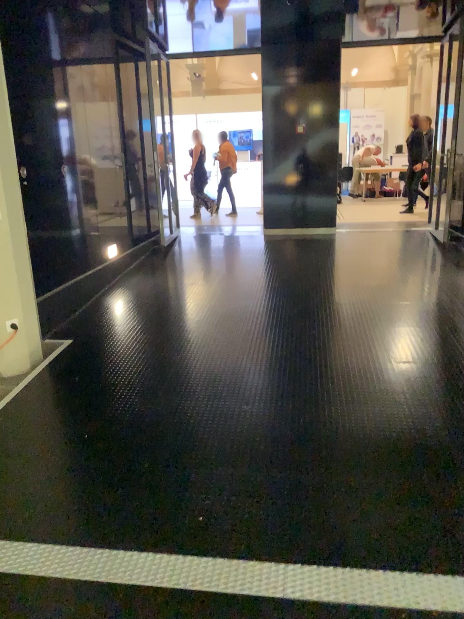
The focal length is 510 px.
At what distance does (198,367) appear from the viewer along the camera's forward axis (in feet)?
11.7

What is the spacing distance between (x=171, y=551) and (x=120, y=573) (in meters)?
0.20

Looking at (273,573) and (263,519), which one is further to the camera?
(263,519)

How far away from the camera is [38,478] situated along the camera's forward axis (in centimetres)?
248

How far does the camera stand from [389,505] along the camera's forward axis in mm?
2227

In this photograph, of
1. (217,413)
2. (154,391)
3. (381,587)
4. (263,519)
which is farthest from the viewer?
(154,391)

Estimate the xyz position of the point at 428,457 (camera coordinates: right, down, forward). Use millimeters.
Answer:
(956, 733, 2525)

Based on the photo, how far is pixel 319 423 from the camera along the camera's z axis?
9.37 feet

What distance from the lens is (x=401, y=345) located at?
380 cm

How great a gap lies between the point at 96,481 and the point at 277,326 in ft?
7.09

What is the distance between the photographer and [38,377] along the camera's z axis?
3494mm

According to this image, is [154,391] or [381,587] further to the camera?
[154,391]

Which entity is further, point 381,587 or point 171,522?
point 171,522

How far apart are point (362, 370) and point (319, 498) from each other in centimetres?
132

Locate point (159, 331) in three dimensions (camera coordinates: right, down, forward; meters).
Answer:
(-0.61, 0.20, 4.27)

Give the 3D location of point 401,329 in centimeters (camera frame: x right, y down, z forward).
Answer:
(134, 17, 410)

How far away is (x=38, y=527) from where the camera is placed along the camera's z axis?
218 centimetres

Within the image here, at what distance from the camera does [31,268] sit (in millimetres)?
4727

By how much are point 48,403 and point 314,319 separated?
2235mm

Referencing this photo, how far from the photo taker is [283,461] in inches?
100

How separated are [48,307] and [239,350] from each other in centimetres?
195

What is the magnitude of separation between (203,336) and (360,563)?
2417 mm

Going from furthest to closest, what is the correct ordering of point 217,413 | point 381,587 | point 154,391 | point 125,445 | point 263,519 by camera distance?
point 154,391, point 217,413, point 125,445, point 263,519, point 381,587
